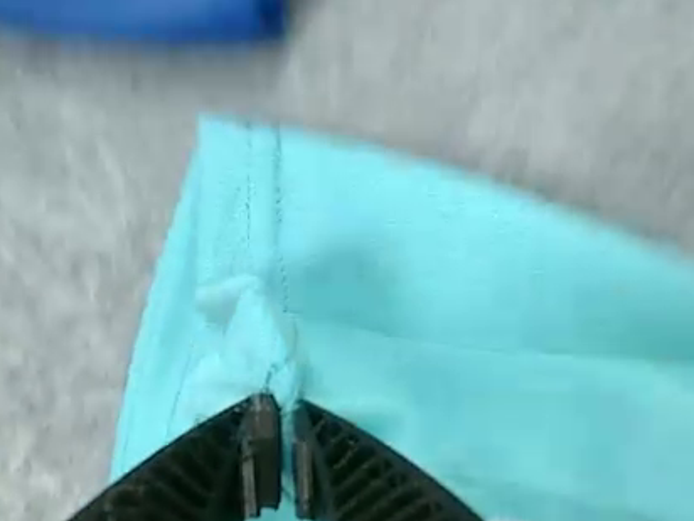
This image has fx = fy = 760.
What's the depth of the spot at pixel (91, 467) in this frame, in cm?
19.1 centimeters.
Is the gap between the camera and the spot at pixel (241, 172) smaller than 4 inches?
No.
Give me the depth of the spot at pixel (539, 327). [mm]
183 millimeters.
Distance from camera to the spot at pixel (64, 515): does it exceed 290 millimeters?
No.
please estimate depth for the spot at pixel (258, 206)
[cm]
17.6 centimeters.
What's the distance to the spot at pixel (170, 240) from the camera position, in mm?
186 millimeters.
